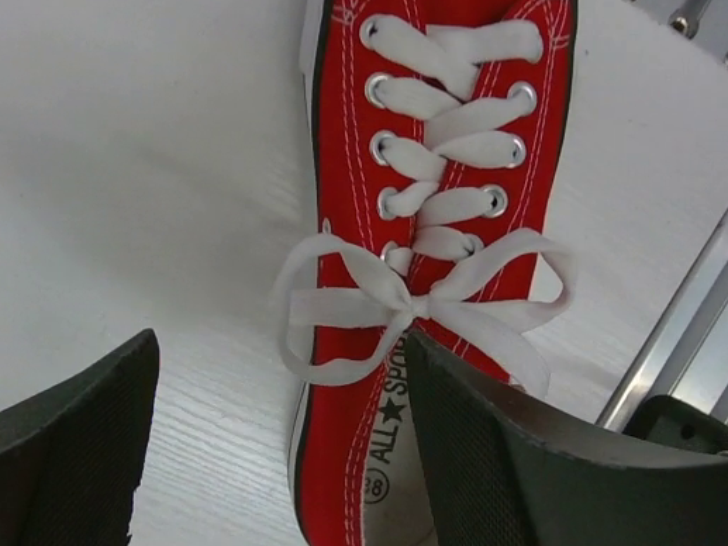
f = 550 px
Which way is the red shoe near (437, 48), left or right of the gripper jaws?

right

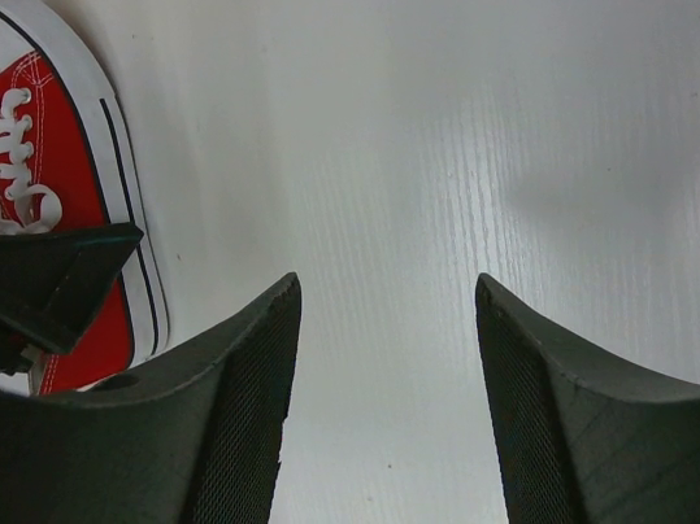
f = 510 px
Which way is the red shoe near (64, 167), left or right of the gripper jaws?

left

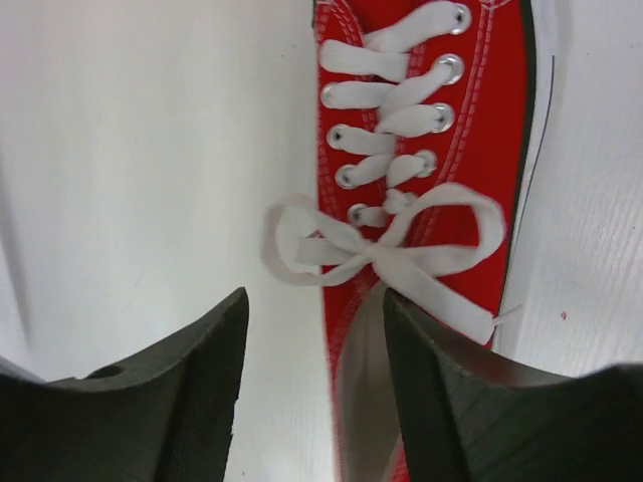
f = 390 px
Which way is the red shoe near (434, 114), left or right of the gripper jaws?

right

